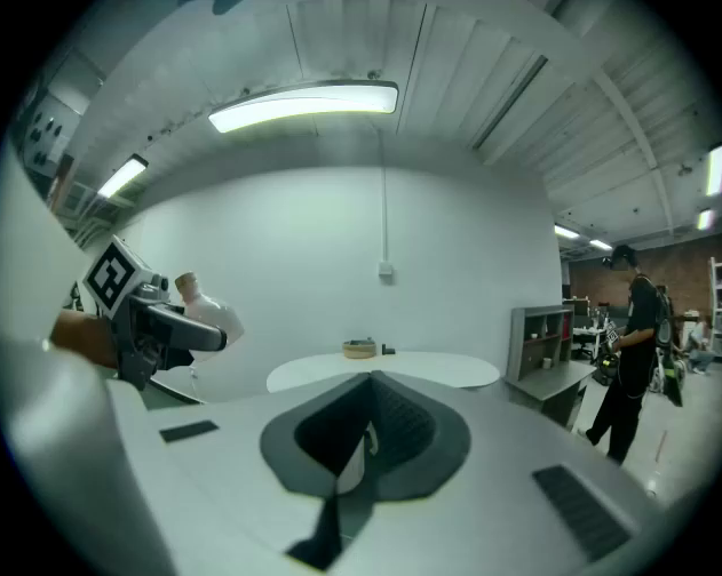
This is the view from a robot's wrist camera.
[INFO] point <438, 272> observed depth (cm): 122
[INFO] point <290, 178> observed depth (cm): 124
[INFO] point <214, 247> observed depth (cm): 123
